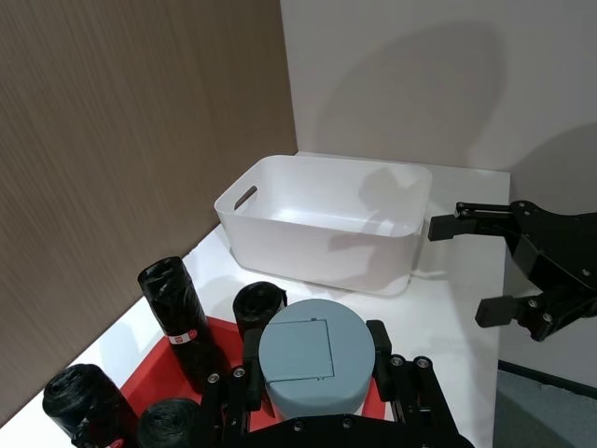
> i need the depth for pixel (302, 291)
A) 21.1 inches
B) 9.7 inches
A
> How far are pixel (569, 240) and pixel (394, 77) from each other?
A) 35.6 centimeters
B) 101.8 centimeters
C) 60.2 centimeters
C
